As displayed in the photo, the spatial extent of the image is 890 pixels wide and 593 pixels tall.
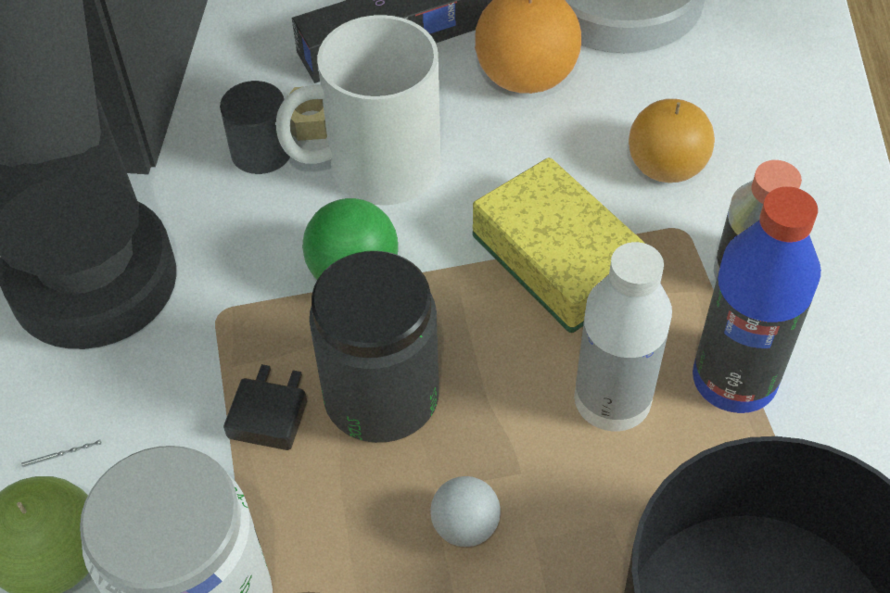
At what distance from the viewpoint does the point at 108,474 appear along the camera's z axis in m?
0.669

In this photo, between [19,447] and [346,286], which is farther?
[19,447]

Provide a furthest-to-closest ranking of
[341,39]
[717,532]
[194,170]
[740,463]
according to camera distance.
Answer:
[194,170] → [341,39] → [717,532] → [740,463]

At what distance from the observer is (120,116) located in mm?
909

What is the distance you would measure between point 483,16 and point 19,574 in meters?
0.530

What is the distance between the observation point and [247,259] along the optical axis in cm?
91.0

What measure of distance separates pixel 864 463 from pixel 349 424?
31.4 centimetres

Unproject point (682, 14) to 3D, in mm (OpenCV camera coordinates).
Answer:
(192, -228, 1011)

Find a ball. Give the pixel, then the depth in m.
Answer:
(346, 233), 0.841 m

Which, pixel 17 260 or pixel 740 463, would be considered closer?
pixel 740 463

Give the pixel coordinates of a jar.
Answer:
[171, 527]

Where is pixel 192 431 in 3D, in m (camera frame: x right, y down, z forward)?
(-0.167, 0.089, 0.827)

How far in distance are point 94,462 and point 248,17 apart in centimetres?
43.0

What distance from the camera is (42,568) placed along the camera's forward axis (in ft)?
2.349

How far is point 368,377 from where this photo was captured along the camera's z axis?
748 mm

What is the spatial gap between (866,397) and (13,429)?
0.568m

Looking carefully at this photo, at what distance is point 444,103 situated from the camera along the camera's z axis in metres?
1.000

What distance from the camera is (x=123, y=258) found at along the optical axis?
2.812ft

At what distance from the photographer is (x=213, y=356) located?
861 millimetres
